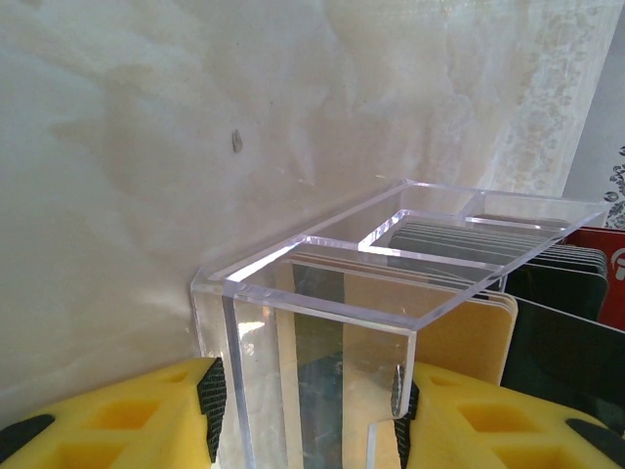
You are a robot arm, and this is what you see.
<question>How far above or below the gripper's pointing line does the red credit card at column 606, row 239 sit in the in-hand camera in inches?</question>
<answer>up by 0.9</answer>
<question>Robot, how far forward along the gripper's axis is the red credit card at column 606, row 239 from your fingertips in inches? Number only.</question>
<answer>1.3</answer>
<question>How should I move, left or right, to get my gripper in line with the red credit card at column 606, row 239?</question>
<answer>right</answer>
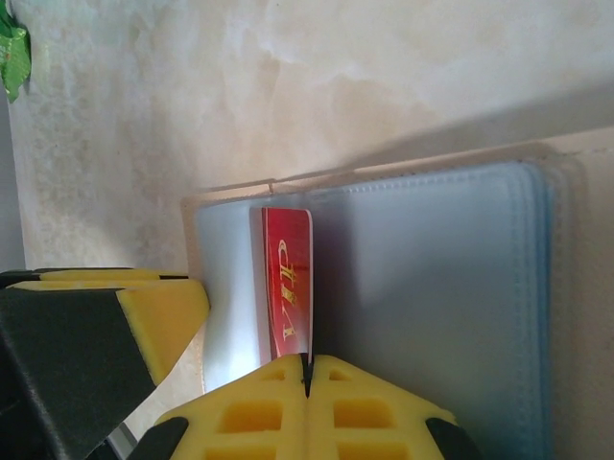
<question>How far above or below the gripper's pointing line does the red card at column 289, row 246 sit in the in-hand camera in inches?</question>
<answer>up by 0.9</answer>
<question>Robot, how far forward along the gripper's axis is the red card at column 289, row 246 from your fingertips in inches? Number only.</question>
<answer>1.0</answer>
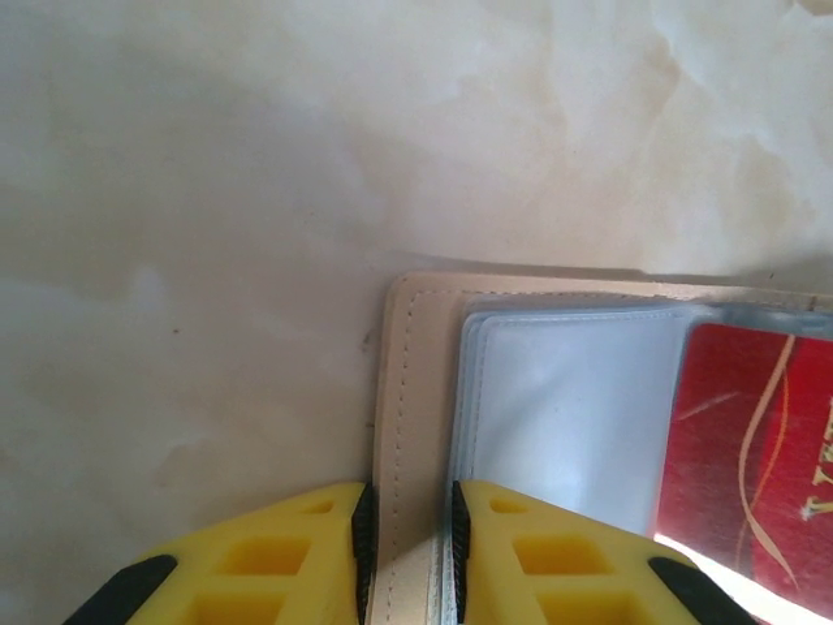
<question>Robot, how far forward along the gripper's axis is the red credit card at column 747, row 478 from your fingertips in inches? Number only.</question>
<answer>0.5</answer>
